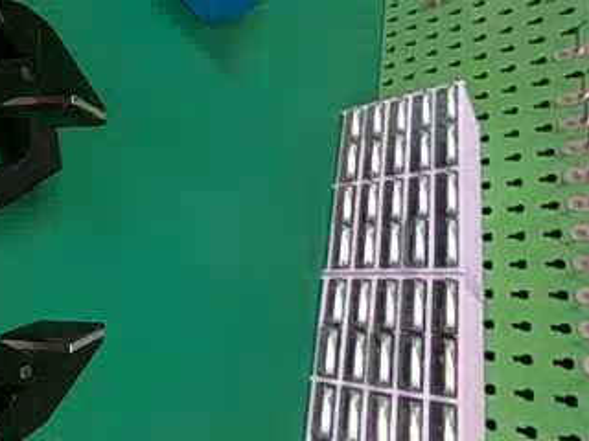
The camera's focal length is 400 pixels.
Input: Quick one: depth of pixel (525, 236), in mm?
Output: 684mm
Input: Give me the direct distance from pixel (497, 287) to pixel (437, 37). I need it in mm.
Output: 595mm
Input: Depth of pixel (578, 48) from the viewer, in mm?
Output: 739mm
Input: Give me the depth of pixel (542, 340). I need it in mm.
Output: 606mm
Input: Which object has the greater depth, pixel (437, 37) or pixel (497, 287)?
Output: Pixel (437, 37)
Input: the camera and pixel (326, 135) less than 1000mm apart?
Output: Yes
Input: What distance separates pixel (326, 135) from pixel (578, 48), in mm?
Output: 484mm
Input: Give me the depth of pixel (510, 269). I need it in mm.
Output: 665mm
